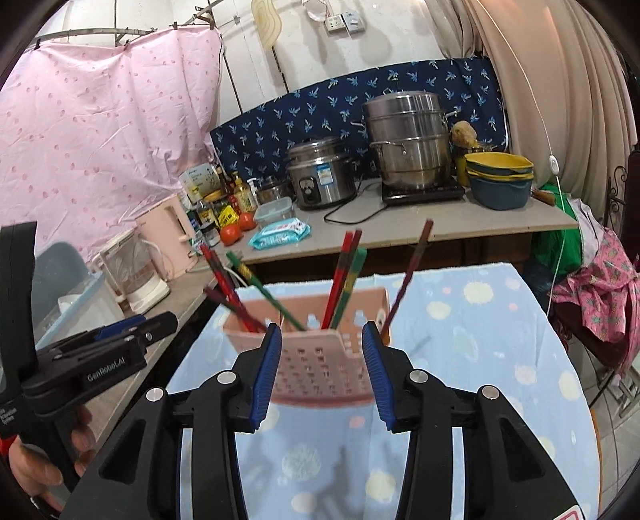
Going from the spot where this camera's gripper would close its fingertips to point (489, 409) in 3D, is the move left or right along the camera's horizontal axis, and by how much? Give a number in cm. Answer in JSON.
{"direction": "right", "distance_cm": 5.1}

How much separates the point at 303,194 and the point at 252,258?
33.1cm

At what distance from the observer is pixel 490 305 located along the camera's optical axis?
36.0 centimetres

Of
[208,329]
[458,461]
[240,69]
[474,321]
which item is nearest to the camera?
[458,461]

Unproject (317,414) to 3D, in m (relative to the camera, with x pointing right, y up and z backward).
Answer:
(-0.005, -0.195, -0.291)

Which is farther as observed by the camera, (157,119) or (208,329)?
(157,119)

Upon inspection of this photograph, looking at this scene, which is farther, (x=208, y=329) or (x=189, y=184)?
(x=189, y=184)

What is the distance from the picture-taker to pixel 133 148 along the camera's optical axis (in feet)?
2.22

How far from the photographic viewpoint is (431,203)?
73.6cm

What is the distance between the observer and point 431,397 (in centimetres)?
6.6

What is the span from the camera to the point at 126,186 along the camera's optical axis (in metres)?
0.67

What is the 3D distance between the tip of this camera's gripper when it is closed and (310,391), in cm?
19.8

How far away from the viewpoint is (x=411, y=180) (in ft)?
2.39

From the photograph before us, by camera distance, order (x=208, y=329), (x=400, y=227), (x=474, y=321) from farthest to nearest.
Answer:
(x=400, y=227) → (x=208, y=329) → (x=474, y=321)

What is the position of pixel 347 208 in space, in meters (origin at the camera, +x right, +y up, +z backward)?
(0.092, 0.220, -0.878)

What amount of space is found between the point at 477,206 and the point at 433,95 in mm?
377

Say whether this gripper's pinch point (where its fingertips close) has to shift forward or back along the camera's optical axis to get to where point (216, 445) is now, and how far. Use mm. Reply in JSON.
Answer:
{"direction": "back", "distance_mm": 81}

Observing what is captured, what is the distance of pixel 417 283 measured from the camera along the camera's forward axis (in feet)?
1.54

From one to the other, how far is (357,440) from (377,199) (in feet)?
2.65

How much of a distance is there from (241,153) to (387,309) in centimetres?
121.7

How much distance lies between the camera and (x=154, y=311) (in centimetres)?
56.4

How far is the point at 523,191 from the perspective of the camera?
1.690 feet

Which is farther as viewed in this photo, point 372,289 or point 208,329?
point 208,329

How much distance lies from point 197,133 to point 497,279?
4.383 ft

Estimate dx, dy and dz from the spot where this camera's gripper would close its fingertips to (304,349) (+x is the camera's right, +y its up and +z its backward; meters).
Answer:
(-0.018, -0.045, -0.114)

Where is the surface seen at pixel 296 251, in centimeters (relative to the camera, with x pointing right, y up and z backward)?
(-7.0, 4.8, -68.9)

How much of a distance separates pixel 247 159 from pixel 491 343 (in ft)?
4.27
